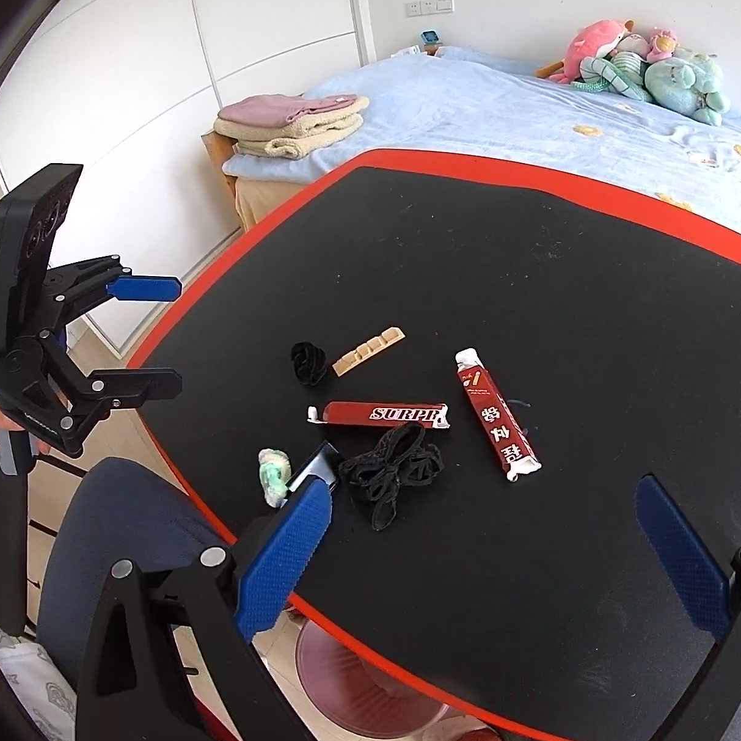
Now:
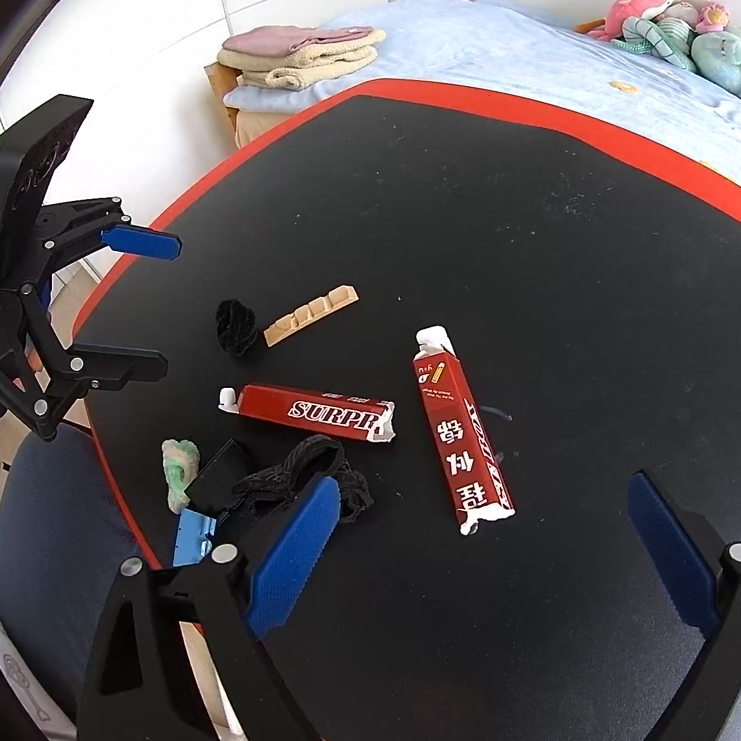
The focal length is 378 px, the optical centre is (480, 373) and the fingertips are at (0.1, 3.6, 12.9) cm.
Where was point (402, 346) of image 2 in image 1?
[446, 364]
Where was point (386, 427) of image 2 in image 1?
[444, 419]
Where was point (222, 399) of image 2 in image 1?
[309, 415]
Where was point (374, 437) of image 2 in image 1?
[438, 425]
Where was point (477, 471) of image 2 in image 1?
[513, 438]
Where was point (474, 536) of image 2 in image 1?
[517, 483]
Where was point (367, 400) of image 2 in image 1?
[426, 403]
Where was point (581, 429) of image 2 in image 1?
[580, 407]
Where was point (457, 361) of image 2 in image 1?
[486, 372]
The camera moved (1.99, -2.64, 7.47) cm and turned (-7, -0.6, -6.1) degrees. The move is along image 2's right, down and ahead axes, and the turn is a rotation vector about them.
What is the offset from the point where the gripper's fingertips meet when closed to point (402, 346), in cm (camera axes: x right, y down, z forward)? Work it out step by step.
Same point in image 1: (446, 364)
Lens distortion: small
Without the rotation = (446, 364) rotated by (7, 0.6, 6.1) degrees = (453, 314)
Shift in x = 453 − 402 = 51 px
Pixels from centre = 453 − 480 = -27 px
Depth = (focal length × move right − pixels from centre × move ahead) / shift = (378 × 1.99 − (-27) × 7.47) / 51 = (752.22 − (-201.69)) / 51 = 953.91 / 51 = 18.7 cm
Right of the camera = (x − centre x) × depth / focal length = (402 − 480) × 18.7 / 378 = -3.9 cm
Down from the camera = (y − centre y) × depth / focal length = (346 − 373) × 18.7 / 378 = -1.3 cm
Offset = (right, down, depth) − fingertips = (-3.9, -1.3, 18.7) − (0.1, 3.6, 12.9) = (-4.0, -4.9, 5.8) cm
Between the fingers? no
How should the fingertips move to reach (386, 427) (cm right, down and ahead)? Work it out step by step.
Same point in image 1: (444, 419)
Lens distortion: small
Without the rotation = (444, 419) rotated by (7, 0.6, 6.1) degrees = (446, 369)
Shift in x = 446 − 386 = 60 px
Pixels from centre = 446 − 480 = -34 px
Depth = (focal length × move right − pixels from centre × move ahead) / shift = (378 × 1.99 − (-34) × 7.47) / 60 = (752.22 − (-253.98)) / 60 = 1006.2 / 60 = 16.8 cm
Right of the camera ≈ -4.3 cm
Down from the camera ≈ 2.5 cm
Offset = (right, down, depth) − fingertips = (-4.3, 2.5, 16.8) − (0.1, 3.6, 12.9) = (-4.4, -1.1, 3.9) cm
Between the fingers? no
